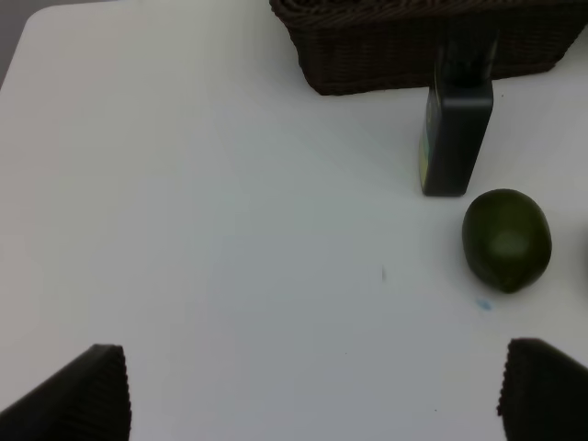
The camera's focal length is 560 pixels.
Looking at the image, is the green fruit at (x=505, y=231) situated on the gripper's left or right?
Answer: right
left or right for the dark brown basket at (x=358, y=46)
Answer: right
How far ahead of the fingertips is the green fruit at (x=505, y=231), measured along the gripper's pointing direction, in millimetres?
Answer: 237 millimetres
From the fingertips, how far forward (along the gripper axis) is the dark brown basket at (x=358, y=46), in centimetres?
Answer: 38.0 centimetres
